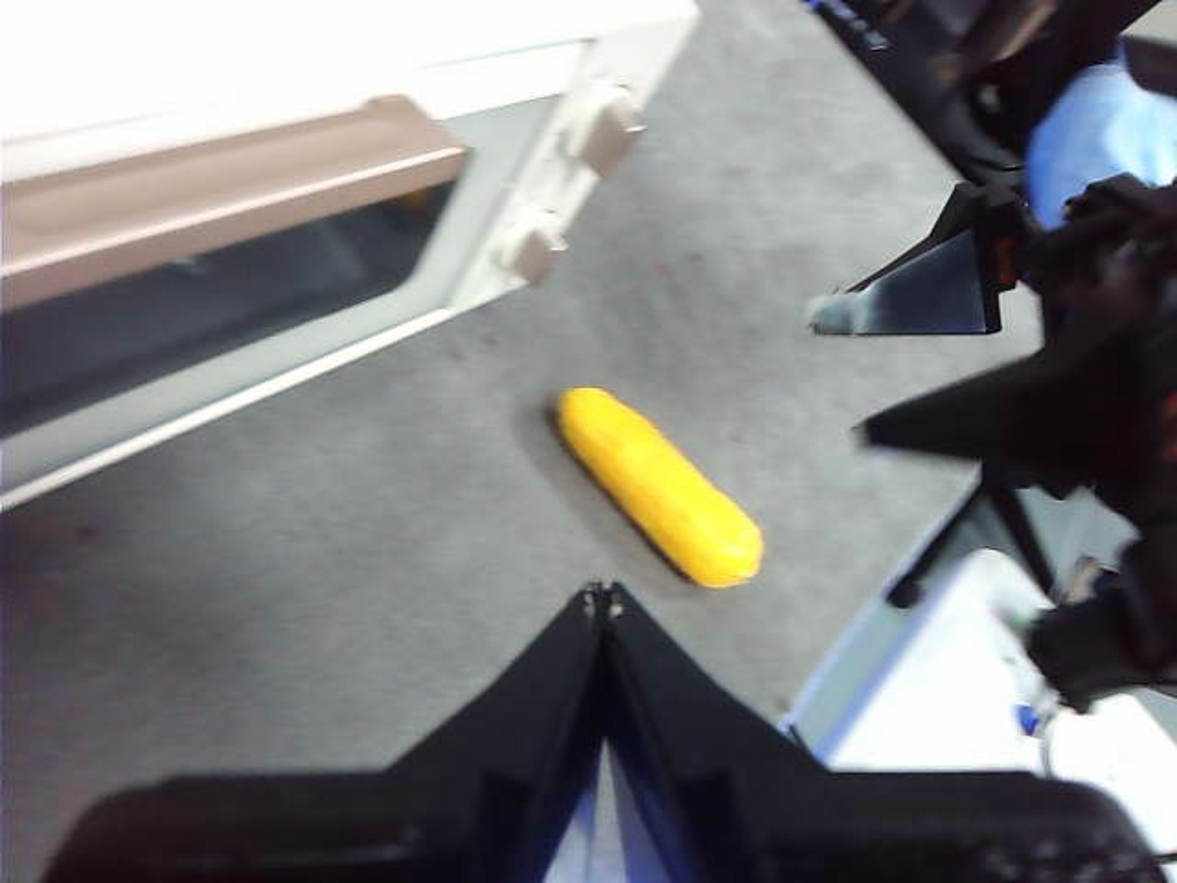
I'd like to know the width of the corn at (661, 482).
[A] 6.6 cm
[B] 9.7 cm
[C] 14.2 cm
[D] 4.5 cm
D
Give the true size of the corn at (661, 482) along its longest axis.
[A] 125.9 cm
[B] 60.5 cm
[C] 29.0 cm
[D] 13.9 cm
D
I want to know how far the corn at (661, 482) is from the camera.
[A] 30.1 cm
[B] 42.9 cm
B
